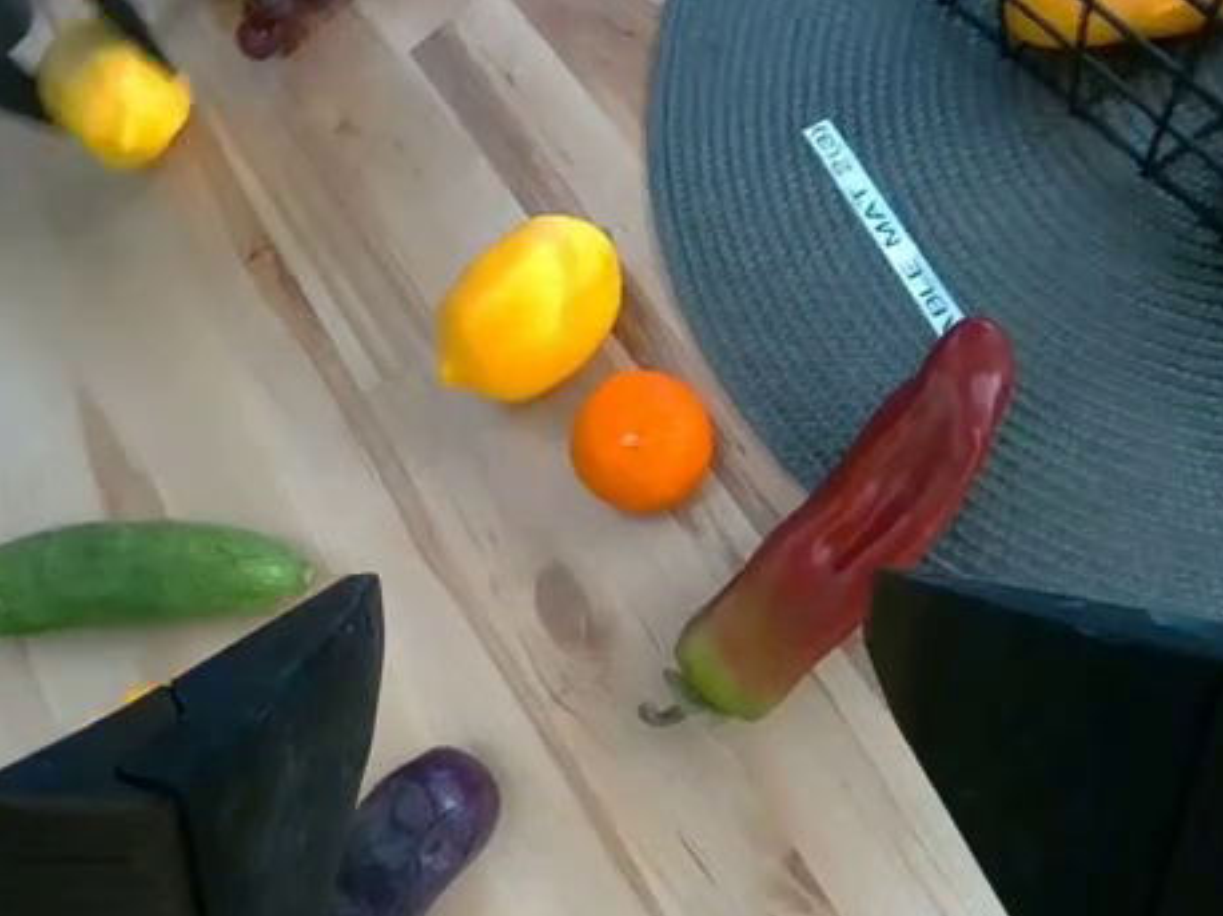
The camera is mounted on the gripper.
**To end up at the cucumber, should the red chili be nudged left or right?**
left

**Is the red chili narrow enough to be grasped by fingers that can open only to 20 mm? Yes or no?**
no

